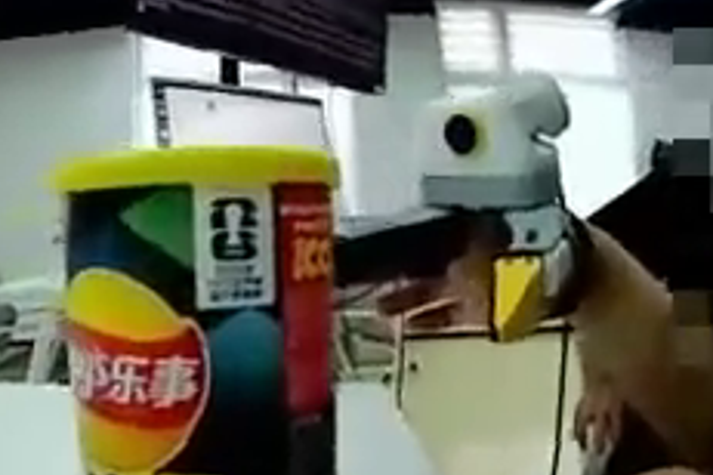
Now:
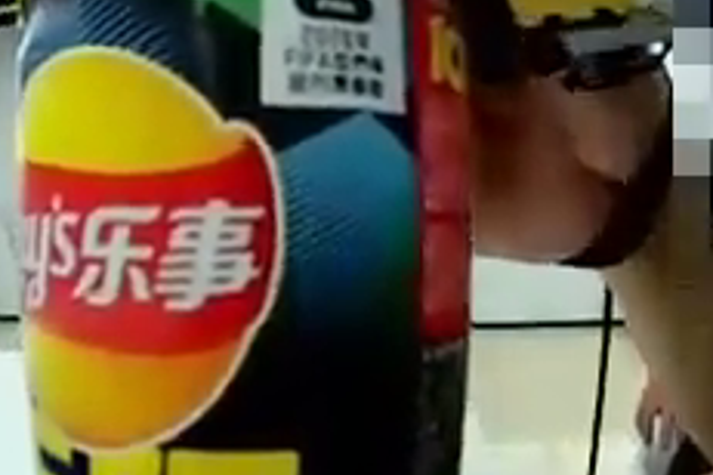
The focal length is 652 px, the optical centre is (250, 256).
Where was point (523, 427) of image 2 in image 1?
[470, 436]
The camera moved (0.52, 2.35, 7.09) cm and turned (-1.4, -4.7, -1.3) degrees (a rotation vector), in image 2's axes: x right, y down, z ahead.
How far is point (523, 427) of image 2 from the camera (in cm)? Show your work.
In image 1: (470, 436)
Lens distortion: too large to triangulate
Depth ≈ 255.3 cm
